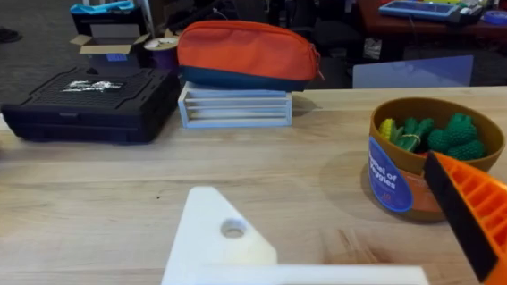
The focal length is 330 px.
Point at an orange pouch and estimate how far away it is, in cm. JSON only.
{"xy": [245, 54], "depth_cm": 52.7}
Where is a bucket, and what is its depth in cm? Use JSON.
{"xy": [400, 188], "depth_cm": 35.6}
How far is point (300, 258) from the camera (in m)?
0.343
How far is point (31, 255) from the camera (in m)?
0.349
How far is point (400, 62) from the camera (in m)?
1.533
